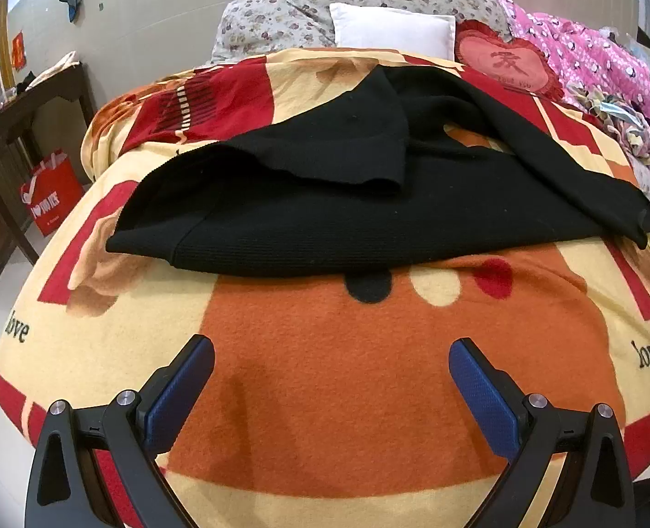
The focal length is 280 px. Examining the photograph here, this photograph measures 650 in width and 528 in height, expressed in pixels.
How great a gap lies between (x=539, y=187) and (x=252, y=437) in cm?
29.7

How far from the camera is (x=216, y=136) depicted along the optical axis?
11.54 inches

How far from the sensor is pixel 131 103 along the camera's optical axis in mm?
422

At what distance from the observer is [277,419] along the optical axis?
4.32 inches

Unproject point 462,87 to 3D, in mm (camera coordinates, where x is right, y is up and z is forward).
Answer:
(150, 195, 240)

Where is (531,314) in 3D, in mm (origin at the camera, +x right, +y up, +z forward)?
(124, -30, 136)

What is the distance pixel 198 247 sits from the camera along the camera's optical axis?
148 mm

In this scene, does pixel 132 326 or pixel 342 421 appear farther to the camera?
pixel 132 326

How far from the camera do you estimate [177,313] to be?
145 millimetres

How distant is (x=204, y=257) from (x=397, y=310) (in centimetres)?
10.9

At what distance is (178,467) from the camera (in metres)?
0.091

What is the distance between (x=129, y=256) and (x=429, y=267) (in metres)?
0.209

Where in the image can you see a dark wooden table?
(22,114)

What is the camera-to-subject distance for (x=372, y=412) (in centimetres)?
11.0

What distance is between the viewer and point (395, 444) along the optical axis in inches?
3.94

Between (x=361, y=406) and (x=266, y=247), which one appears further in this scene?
(x=266, y=247)

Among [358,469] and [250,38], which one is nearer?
[358,469]

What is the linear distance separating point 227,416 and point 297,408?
32 mm
